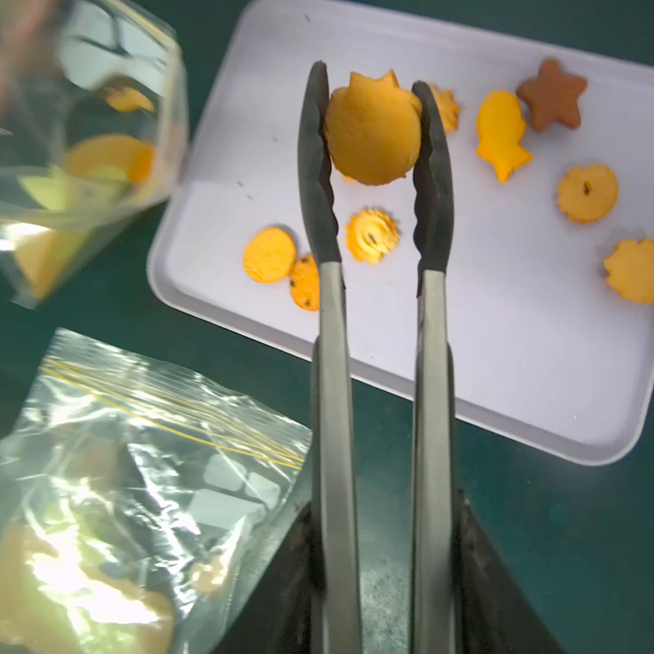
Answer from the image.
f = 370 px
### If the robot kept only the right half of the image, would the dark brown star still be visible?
yes

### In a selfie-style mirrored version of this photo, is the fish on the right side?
no

